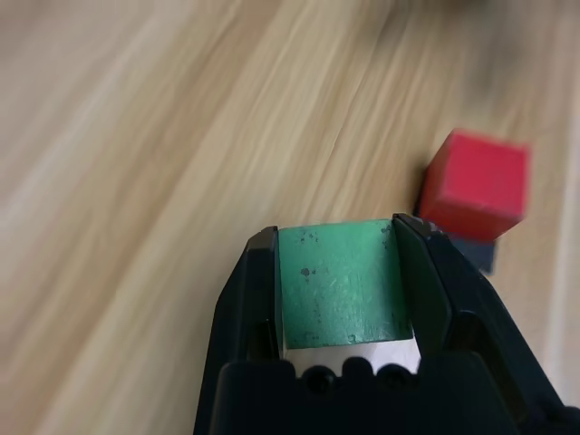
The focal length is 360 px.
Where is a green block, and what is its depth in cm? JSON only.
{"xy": [339, 267], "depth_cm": 11.5}
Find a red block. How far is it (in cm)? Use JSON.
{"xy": [476, 181], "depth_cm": 17.4}
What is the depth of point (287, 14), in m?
0.28
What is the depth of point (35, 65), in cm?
25.9
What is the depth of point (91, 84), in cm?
25.2
